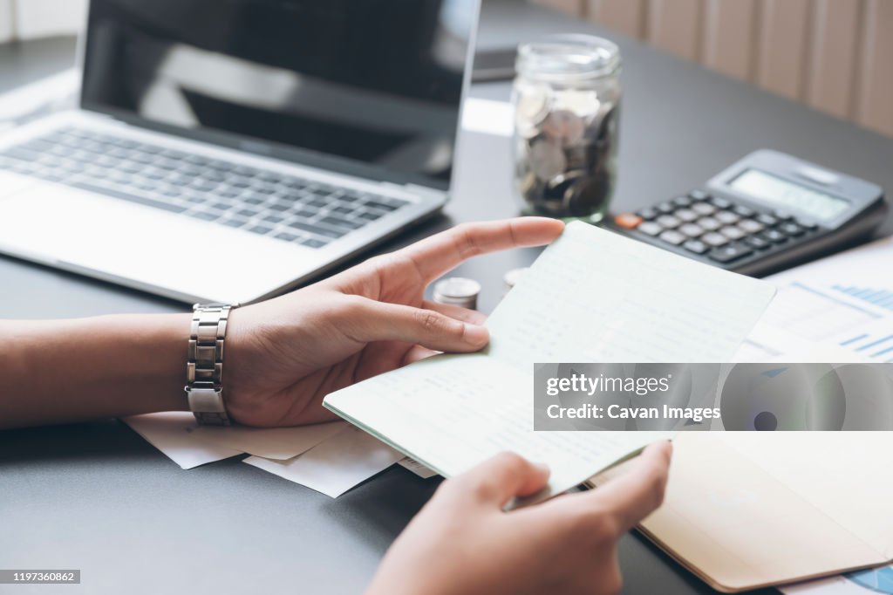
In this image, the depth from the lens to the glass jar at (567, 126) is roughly 76.9 cm.
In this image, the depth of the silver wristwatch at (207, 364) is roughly 64.2 cm.
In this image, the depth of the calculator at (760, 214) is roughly 77.6 cm.
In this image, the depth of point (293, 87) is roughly 83.7 cm.
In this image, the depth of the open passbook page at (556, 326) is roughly 62.5 cm.
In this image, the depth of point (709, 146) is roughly 91.1 cm.
